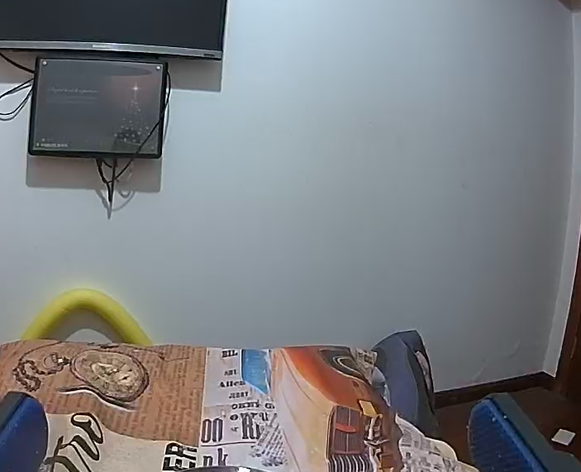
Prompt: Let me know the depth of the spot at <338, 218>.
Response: About 1744 millimetres from the camera.

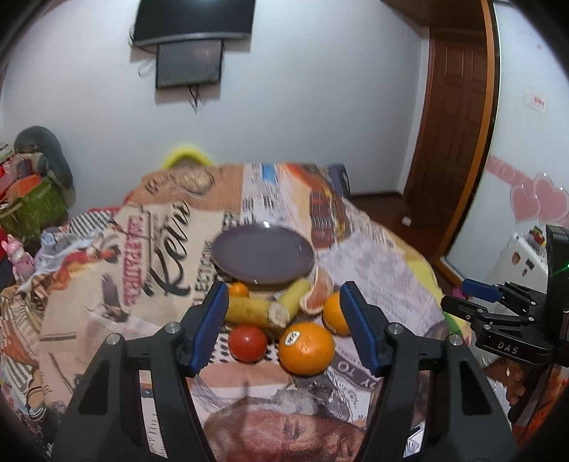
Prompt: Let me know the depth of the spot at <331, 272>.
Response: About 396 millimetres from the camera.

